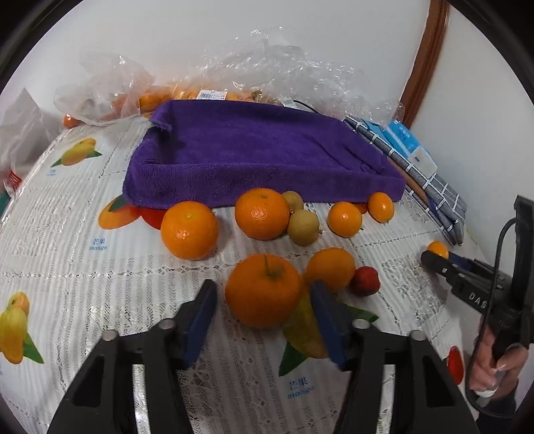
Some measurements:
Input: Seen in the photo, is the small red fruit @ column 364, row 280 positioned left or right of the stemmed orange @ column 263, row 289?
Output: right
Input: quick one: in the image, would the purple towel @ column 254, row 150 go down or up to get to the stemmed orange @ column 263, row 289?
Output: down
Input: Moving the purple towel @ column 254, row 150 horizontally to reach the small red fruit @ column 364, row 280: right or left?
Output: right
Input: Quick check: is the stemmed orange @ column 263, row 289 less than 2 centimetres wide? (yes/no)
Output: no
